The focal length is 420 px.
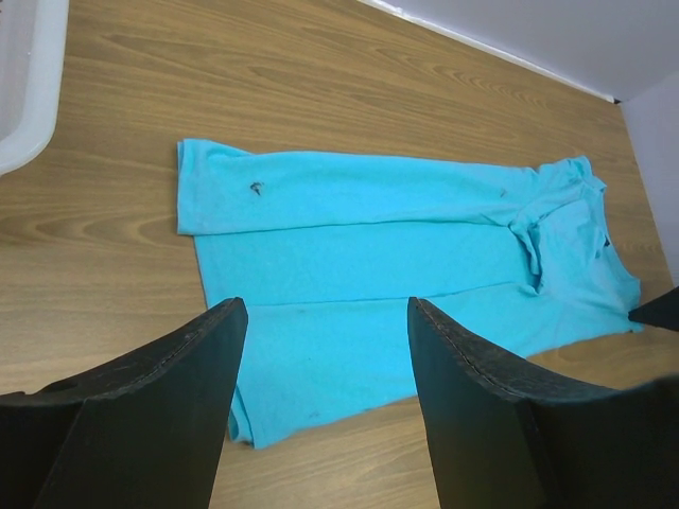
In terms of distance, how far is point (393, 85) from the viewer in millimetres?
494

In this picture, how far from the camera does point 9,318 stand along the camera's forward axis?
260 millimetres

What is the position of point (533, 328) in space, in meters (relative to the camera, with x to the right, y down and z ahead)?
(0.228, 0.081, 0.494)

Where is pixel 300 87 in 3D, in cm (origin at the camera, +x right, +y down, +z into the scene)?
(-4.3, -17.7, 42.4)

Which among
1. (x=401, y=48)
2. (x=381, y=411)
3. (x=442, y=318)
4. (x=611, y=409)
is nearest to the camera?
(x=611, y=409)

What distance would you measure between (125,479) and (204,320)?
5.2 cm

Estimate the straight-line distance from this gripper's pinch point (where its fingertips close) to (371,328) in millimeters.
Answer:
242

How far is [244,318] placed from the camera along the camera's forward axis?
6.06 inches

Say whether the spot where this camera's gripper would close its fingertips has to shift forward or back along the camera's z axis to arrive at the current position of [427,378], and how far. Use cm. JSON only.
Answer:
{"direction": "back", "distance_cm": 2.9}

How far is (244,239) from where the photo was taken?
34.9cm

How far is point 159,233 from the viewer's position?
1.046 ft

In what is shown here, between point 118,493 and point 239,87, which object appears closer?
point 118,493

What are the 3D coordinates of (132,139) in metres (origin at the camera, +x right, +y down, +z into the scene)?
(-0.167, -0.096, 0.327)

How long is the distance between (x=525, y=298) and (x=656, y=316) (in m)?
0.237

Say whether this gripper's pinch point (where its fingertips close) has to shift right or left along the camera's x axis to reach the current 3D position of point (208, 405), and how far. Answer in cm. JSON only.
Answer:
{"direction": "left", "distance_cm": 3.0}

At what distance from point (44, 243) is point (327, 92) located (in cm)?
29.7

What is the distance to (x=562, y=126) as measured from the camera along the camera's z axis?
0.671 metres

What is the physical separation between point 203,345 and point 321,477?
27.2 cm

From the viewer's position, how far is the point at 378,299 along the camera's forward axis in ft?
1.306

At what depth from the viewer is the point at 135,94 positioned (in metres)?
0.337

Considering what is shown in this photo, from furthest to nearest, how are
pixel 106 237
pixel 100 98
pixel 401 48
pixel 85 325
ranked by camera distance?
pixel 401 48 → pixel 100 98 → pixel 106 237 → pixel 85 325

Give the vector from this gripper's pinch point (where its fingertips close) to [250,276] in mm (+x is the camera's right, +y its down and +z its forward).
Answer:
(-70, -3, 194)

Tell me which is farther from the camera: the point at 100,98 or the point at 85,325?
the point at 100,98

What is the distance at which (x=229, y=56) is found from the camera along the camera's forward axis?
1.282ft

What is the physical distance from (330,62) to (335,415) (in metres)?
0.364

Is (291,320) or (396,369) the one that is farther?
(396,369)

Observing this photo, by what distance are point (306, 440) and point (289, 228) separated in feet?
0.587
